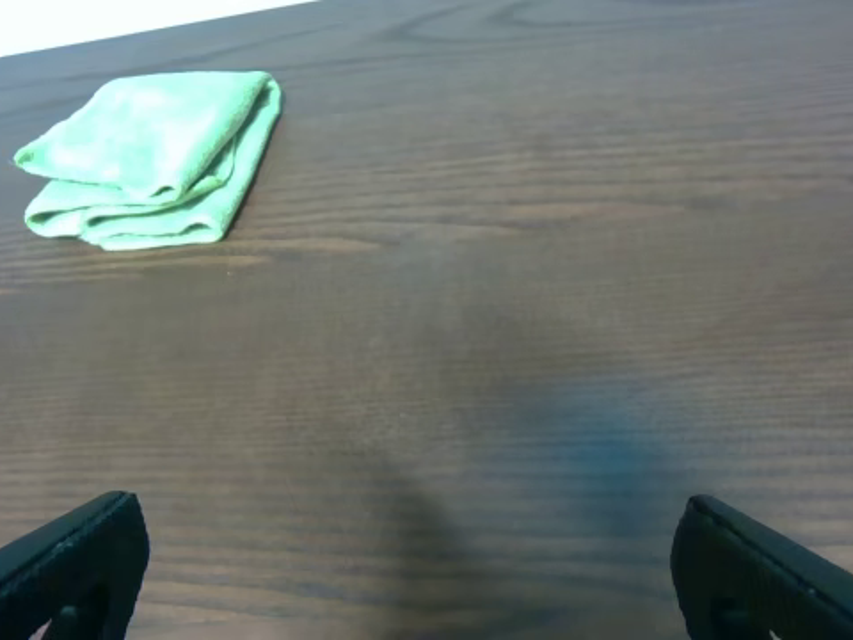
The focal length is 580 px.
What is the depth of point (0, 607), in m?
0.064
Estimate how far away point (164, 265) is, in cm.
32.9
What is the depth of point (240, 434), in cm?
25.0
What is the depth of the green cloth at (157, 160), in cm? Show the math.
True size ≈ 14.5 cm
Endpoints: (32, 172), (264, 150)
Apparent size = √((264 − 32)² + (172 − 150)²) = 233 px
Depth = focal length × true size ÷ apparent size = 580 × 14.5 ÷ 233 = 36.1 cm
